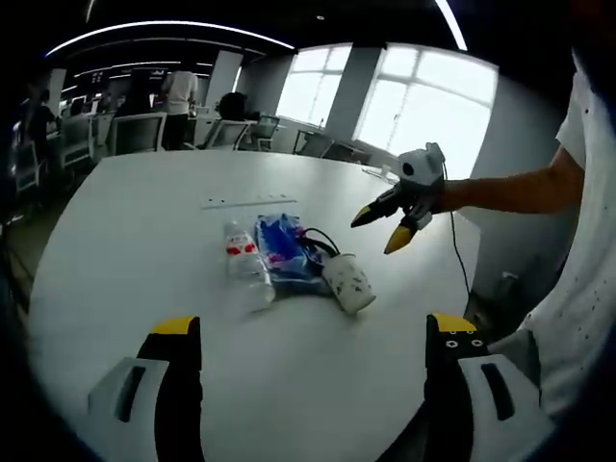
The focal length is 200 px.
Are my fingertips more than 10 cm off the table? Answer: yep
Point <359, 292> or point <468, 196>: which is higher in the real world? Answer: The one that's higher is point <468, 196>.
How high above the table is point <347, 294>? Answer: Relative to the table, the height of point <347, 294> is 4.0 cm.
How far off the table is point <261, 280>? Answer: Measured up from the table, point <261, 280> is at 4.5 cm.
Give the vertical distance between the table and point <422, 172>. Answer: Relative to the table, the height of point <422, 172> is 23.6 cm.
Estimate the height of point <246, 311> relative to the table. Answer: Measured up from the table, point <246, 311> is at 0.0 cm.
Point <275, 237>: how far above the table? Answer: Measured up from the table, point <275, 237> is at 3.5 cm.
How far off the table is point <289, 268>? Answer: Relative to the table, the height of point <289, 268> is 3.4 cm.
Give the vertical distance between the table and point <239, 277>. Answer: Relative to the table, the height of point <239, 277> is 3.8 cm.
